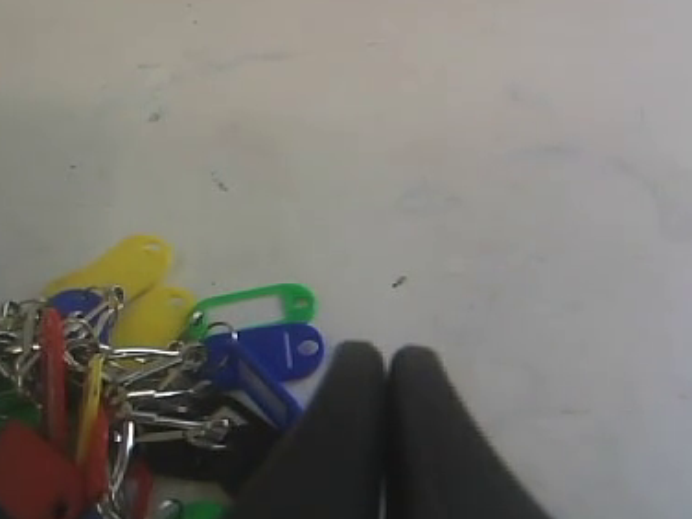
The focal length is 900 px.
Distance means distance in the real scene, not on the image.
As the crow flies, the point at [289, 118] to the point at [656, 499] is 24.9 centimetres.
In this image, the depth of the key tags seen at [34, 479] is roughly 28.2 centimetres.
Between the point at [350, 477] and the point at [473, 43], the more distant from the lens is the point at [473, 43].
The image puts the point at [289, 118] at a depth of 44.4 centimetres.
The vector from the key tags seen at [34, 479] to the point at [13, 17] has a length of 35.6 centimetres.
Measured from the camera, the point at [656, 499] is 27.7 centimetres away.
